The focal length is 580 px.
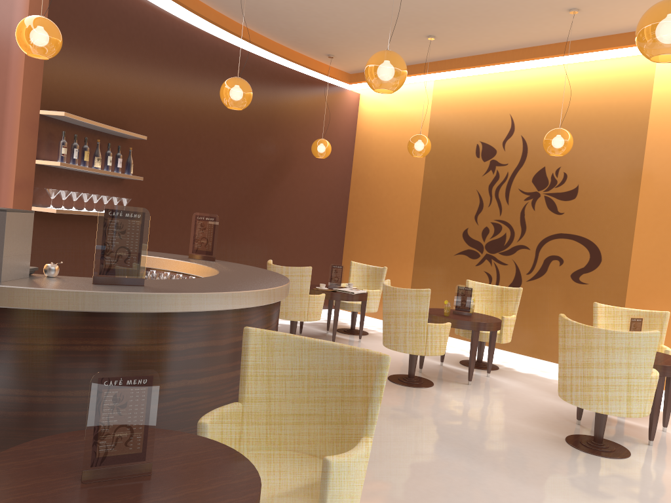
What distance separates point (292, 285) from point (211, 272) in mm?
2367

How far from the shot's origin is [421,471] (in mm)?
3766

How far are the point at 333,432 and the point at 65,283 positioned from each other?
4.96 ft

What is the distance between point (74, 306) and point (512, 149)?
6.48 metres

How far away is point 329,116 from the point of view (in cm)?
942

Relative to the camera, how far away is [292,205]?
904 cm

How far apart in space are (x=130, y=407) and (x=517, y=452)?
10.9ft

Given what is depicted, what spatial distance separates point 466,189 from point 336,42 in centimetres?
273

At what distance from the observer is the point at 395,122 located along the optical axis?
9304 mm

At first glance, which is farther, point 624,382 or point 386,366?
point 624,382

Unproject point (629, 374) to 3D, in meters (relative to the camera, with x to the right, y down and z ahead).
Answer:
(2.14, 0.89, 4.23)

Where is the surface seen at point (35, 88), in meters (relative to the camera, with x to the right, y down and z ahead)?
(-2.69, -1.46, 5.21)

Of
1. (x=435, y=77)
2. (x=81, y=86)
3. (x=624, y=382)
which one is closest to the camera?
(x=624, y=382)

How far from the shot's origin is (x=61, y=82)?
5435 millimetres

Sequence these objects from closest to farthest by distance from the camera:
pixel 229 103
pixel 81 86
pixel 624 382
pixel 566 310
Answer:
pixel 624 382, pixel 229 103, pixel 81 86, pixel 566 310

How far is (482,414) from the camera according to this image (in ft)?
16.9

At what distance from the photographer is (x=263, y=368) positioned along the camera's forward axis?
2.71 metres

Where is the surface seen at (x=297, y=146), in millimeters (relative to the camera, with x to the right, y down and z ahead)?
(-583, -1627, 8991)

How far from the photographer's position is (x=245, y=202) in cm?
830

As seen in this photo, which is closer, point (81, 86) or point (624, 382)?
point (624, 382)

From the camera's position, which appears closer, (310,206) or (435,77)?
(435,77)

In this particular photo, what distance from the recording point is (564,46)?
694 cm

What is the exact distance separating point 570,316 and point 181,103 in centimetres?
548
